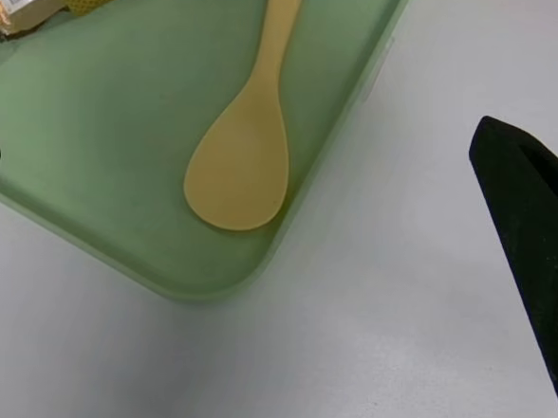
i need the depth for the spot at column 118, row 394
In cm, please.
Looks like 25.5 cm.

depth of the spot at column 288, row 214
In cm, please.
Around 25.8 cm.

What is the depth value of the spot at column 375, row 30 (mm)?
Depth: 268 mm.

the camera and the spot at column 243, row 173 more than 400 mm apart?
no

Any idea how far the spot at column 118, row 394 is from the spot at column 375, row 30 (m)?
My estimate is 0.188 m.

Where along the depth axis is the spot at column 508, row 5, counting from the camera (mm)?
It's about 272 mm away.

